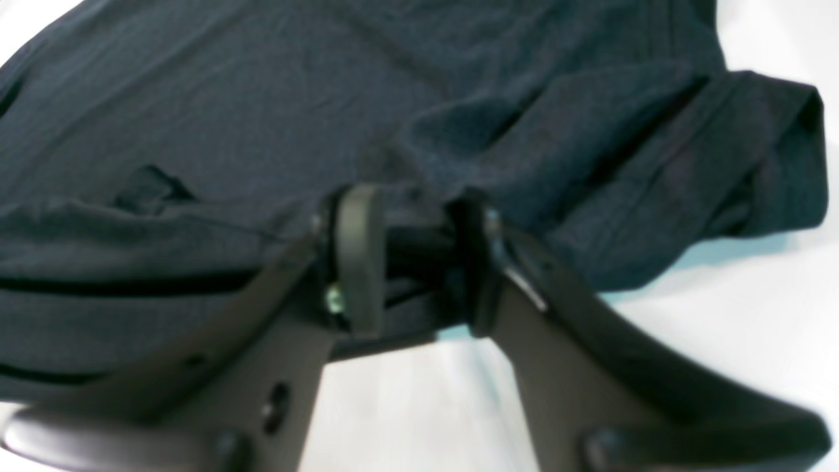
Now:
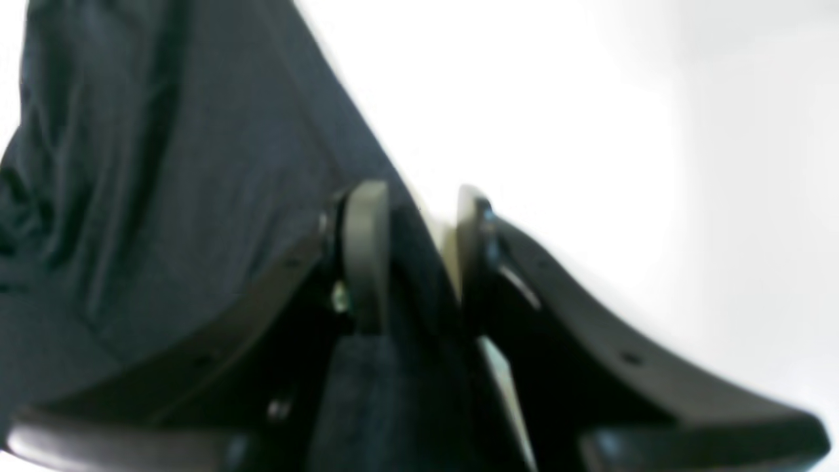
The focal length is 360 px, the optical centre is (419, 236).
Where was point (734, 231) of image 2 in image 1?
[828, 35]
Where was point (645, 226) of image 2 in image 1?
[751, 49]
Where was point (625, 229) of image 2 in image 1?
[735, 55]
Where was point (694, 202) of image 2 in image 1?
[787, 23]
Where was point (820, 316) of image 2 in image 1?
out of view
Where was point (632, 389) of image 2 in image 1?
on the gripper
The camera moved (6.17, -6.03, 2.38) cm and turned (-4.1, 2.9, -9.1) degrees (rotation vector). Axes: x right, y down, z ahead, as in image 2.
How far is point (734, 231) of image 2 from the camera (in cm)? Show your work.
Same point in image 1: (828, 35)
Lens distortion: too large to triangulate
Estimated depth ≈ 11.4 cm
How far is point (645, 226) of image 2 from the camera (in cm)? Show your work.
Same point in image 1: (751, 49)
Lens distortion: small
Without the rotation = (751, 49) rotated by (4.1, -2.9, 9.1) degrees = (756, 79)
Parallax in y = 79 − 226 = -147 px
Pixels from centre = 79 − 236 = -157 px
Depth = (focal length × move down − pixels from centre × move ahead) ÷ parallax = (360 × (-6.03) − (-157) × 2.38) ÷ (-147) = (-2170.8 − (-373.66)) ÷ (-147) = -1797.14 ÷ (-147) = 12.2 cm
